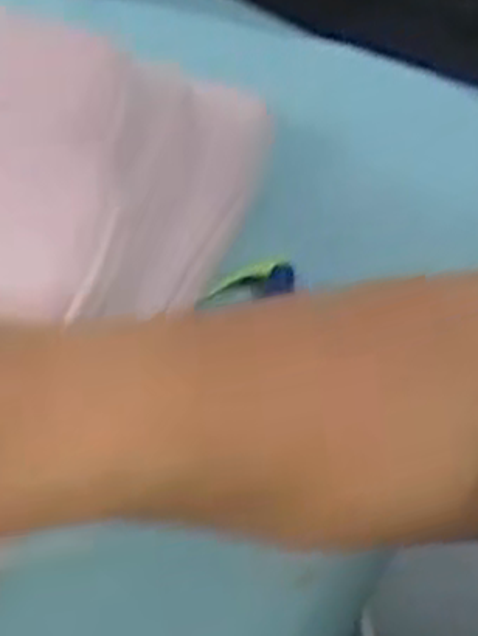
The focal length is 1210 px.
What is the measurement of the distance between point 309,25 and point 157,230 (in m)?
0.19

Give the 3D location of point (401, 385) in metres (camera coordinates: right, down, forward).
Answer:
(0.041, 0.017, 0.303)

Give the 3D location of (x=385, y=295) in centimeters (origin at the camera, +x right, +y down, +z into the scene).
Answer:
(4.1, -0.6, 33.7)

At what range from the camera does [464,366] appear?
0.32m

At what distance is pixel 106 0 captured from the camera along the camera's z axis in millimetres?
629

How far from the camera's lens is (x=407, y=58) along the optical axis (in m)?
0.58

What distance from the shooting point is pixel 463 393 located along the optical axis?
31.8 cm

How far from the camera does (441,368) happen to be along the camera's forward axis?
31.2 cm

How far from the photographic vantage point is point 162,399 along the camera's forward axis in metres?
0.24

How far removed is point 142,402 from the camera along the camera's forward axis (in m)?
0.24

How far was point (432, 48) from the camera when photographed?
0.58m

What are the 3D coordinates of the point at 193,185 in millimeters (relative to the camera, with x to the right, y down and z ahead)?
(-18, -54, 493)

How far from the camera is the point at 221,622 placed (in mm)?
386
